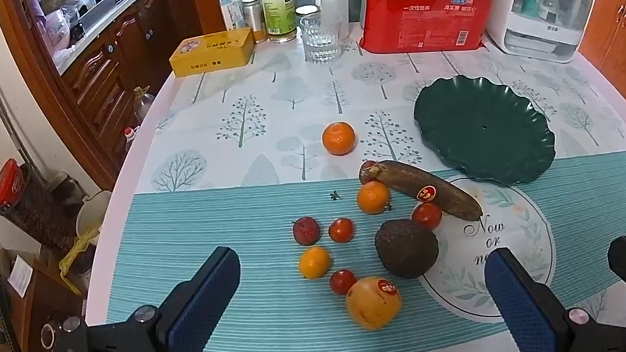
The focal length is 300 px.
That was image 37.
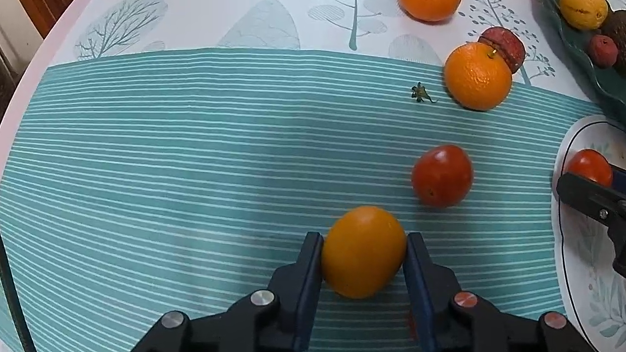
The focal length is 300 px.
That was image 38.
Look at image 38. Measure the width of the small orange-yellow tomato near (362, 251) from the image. 1.4 inches.
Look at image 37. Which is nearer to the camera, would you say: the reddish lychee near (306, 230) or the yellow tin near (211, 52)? The reddish lychee.
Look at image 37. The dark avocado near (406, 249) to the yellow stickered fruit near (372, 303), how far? 2.6 inches.
